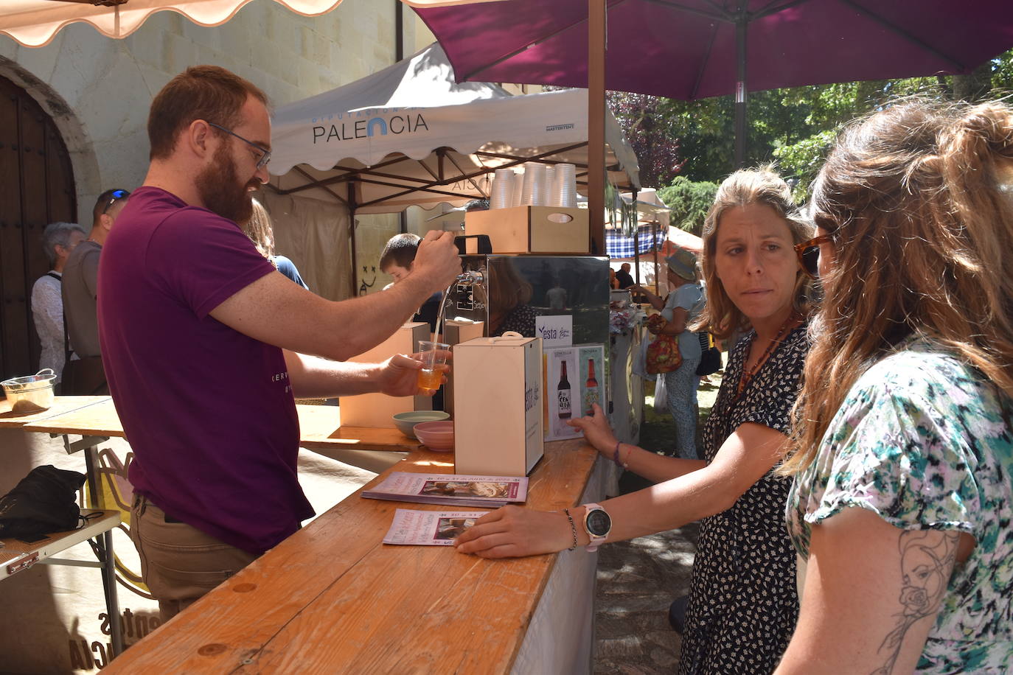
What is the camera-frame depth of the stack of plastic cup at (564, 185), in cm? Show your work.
Opposite edges: (564, 163), (566, 207)
Physical size across the view ~ 16.4 cm
Size in pixels = sqrt((566 - 564)**2 + (207 - 163)**2) = 44 px
Focal length ~ 710 px
Distance from the camera = focal length * physical size / size in pixels = 710 * 16.4 / 44 = 264.6 cm
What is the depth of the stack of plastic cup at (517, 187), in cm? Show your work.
Opposite edges: (519, 168), (517, 206)
Physical size across the view ~ 14.2 cm
Size in pixels = sqrt((519 - 517)**2 + (206 - 168)**2) = 38 px
Distance from the camera = focal length * physical size / size in pixels = 710 * 14.2 / 38 = 265.3 cm
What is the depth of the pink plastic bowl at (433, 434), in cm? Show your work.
Opposite edges: (414, 434), (454, 434)
Physical size across the view ~ 12.3 cm
Size in pixels = 454 - 414 = 40 px
Distance from the camera = focal length * physical size / size in pixels = 710 * 12.3 / 40 = 218.3 cm
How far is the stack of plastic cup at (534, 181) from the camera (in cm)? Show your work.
Opposite edges: (534, 162), (533, 205)
Physical size across the view ~ 15.8 cm
Size in pixels = sqrt((534 - 533)**2 + (205 - 162)**2) = 43 px
Distance from the camera = focal length * physical size / size in pixels = 710 * 15.8 / 43 = 260.9 cm
